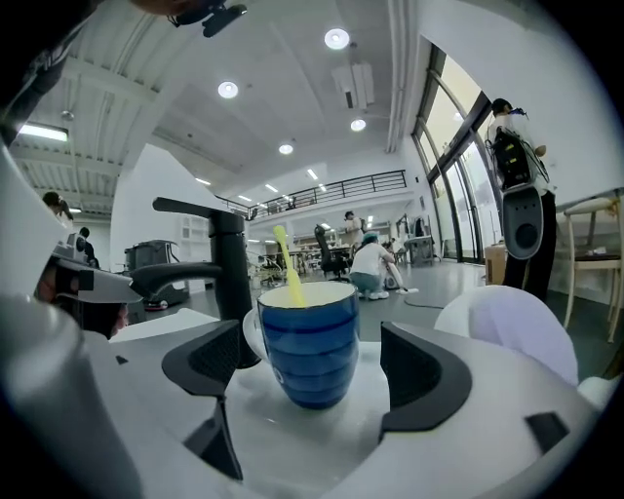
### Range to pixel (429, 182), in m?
3.56 m

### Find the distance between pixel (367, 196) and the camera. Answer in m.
5.07 m

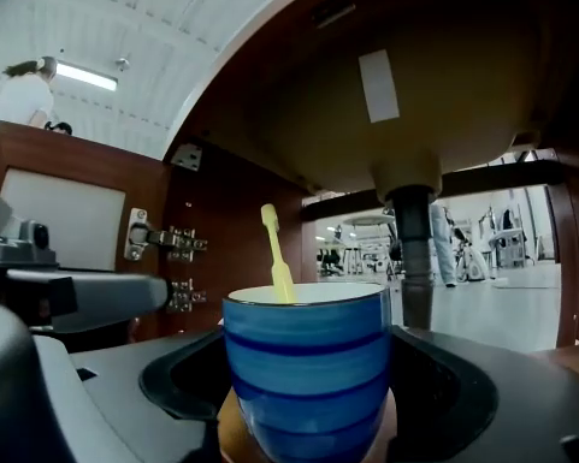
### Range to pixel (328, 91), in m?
0.14 m

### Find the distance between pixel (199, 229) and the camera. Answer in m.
0.27 m

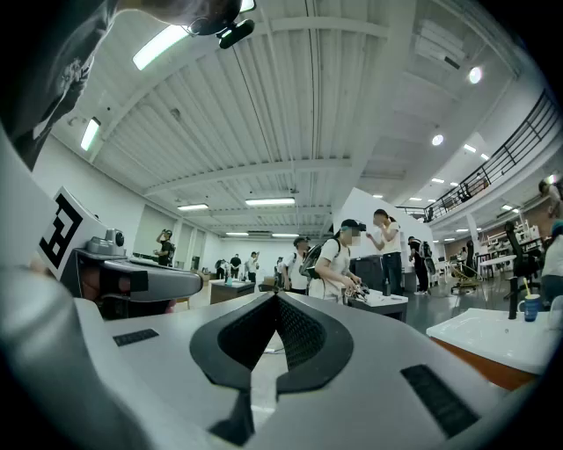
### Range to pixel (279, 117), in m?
1.44 m

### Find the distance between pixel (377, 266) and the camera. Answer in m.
2.33 m

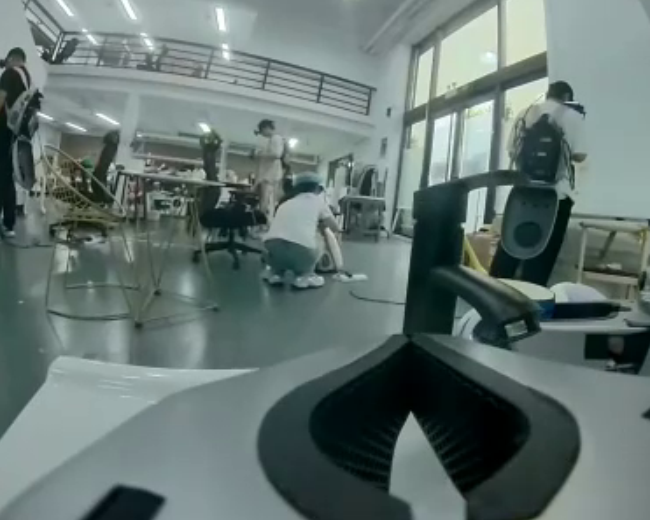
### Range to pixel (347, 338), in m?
1.27 m

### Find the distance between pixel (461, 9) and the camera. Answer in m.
2.92 m

